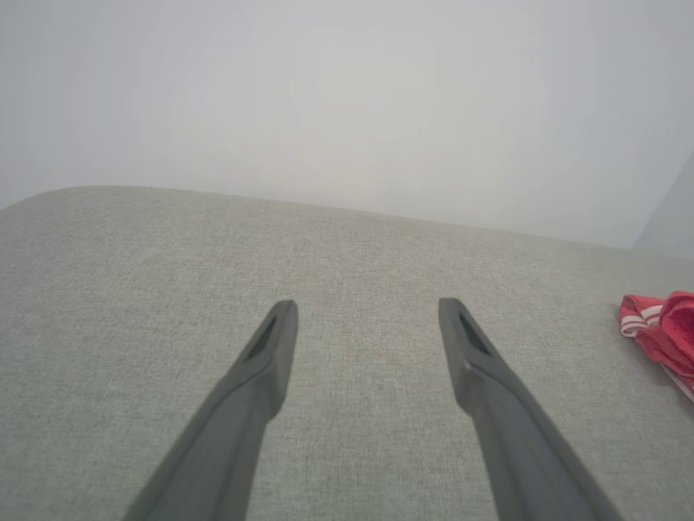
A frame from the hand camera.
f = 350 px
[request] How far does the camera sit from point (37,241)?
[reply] 32.7 cm.
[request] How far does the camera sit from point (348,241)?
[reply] 37.0 cm.
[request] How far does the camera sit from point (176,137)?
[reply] 60.3 cm.
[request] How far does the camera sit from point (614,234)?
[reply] 69.3 cm.
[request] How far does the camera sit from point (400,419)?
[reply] 20.1 cm.
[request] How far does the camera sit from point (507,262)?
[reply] 37.0 cm.
